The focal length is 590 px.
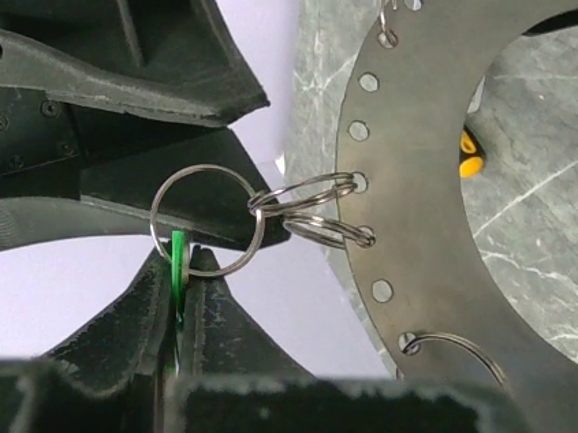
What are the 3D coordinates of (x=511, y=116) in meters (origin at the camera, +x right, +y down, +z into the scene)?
(0.160, -0.073, 0.446)

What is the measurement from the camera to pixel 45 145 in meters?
0.193

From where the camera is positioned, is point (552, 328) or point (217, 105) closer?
point (217, 105)

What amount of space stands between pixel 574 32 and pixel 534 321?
0.727ft

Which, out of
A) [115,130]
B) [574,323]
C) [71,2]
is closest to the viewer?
[71,2]

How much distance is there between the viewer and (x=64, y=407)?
0.039 meters

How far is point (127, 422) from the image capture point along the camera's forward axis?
0.047m

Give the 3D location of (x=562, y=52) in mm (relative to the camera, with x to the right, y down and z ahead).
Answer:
(170, -104, 387)

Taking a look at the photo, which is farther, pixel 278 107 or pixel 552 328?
pixel 278 107

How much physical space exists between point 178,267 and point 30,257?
0.805 m

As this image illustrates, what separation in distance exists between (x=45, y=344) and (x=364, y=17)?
56.2 cm

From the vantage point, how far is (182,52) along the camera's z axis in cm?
14.6

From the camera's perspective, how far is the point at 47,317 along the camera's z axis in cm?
77.5

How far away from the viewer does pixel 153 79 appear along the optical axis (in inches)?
5.43

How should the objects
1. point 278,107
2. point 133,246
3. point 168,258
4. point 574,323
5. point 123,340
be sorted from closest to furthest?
point 123,340 < point 168,258 < point 574,323 < point 133,246 < point 278,107

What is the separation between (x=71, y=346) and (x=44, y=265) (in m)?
0.818

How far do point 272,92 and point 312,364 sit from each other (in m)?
0.404

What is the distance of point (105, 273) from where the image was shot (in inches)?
32.75

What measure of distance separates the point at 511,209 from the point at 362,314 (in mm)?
381

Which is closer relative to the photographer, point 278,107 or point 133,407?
point 133,407

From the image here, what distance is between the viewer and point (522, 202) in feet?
1.515

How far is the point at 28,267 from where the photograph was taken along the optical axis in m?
0.823

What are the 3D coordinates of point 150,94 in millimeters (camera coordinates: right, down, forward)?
(-32, -28, 133)
